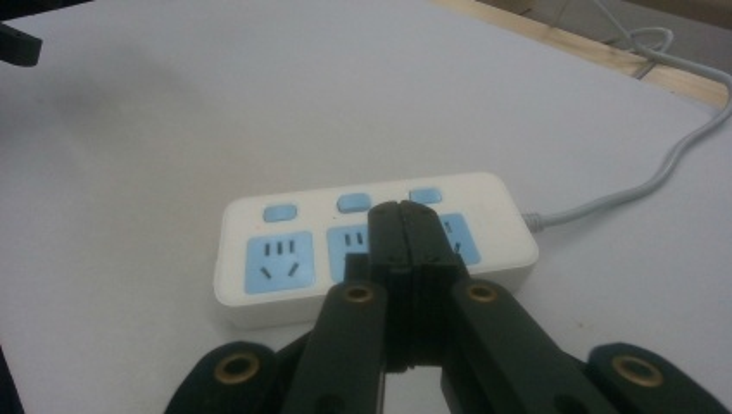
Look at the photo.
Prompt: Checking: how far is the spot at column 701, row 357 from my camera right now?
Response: 18.6 centimeters, roughly.

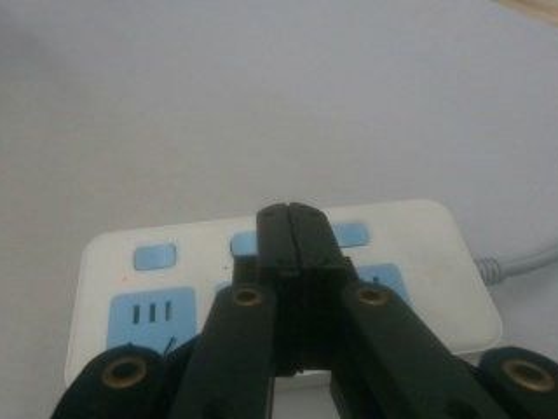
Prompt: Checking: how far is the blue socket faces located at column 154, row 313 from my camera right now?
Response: 14.4 centimeters, roughly.

